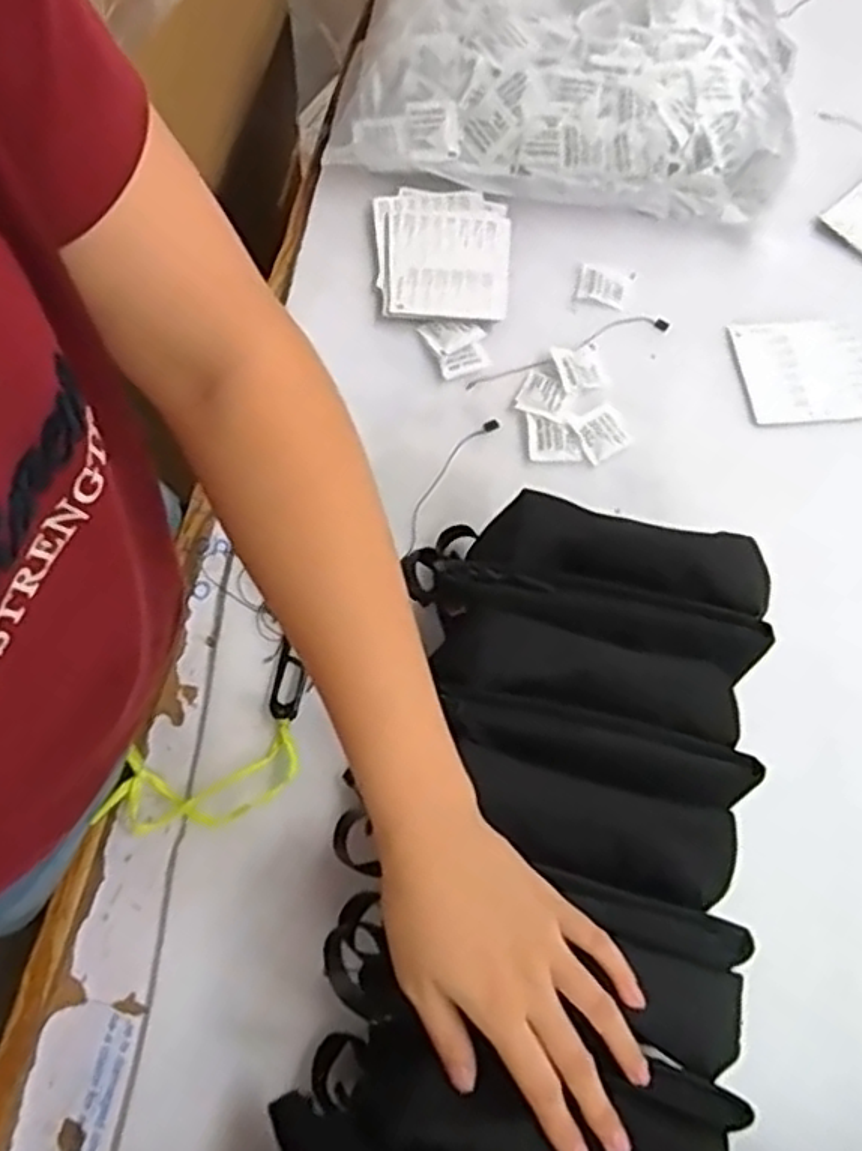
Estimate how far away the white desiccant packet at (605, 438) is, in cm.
63.2
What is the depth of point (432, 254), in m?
0.673
